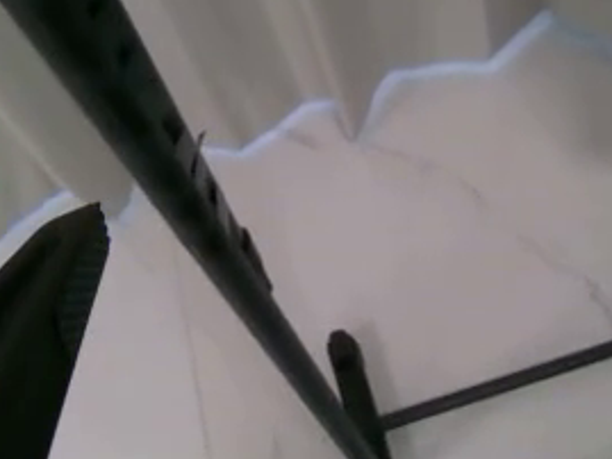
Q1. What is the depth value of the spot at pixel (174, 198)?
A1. 34.6 cm

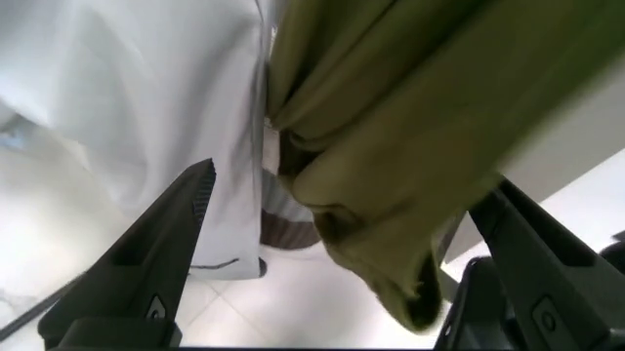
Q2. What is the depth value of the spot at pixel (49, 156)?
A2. 83.4 cm

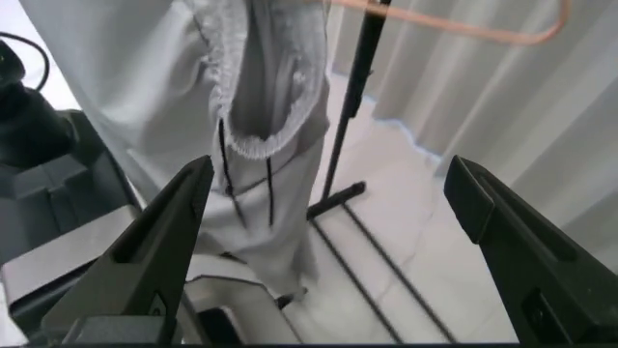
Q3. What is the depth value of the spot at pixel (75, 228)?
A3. 37.1 cm

